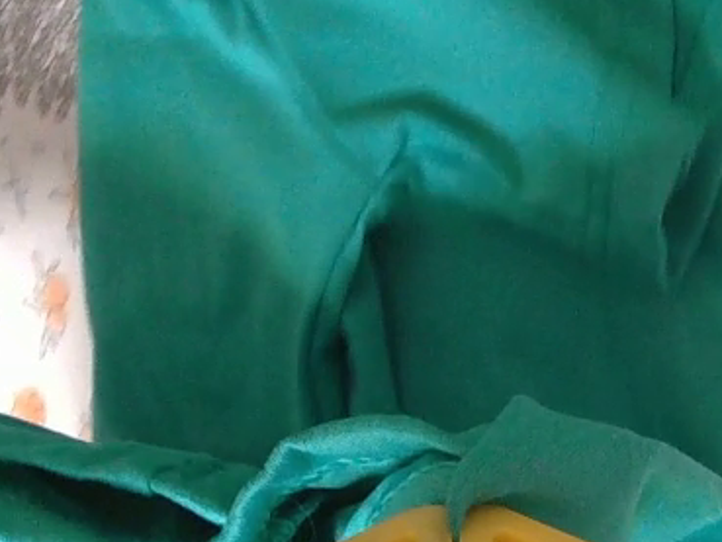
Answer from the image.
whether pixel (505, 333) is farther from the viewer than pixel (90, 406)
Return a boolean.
false
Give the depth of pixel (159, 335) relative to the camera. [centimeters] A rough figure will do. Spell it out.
twenty-two centimetres
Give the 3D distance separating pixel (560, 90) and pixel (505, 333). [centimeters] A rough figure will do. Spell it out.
five centimetres
